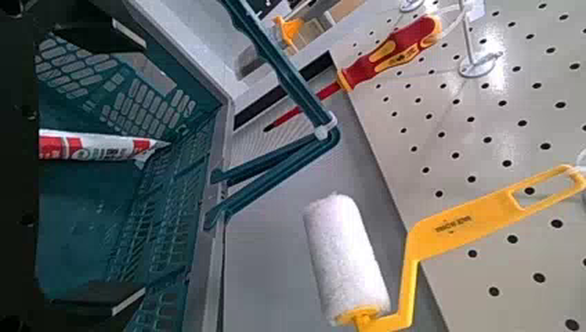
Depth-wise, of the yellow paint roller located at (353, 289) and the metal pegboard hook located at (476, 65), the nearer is the yellow paint roller.
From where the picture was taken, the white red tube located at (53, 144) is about 26.1 centimetres away.
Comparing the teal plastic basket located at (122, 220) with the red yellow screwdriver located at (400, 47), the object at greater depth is the teal plastic basket.
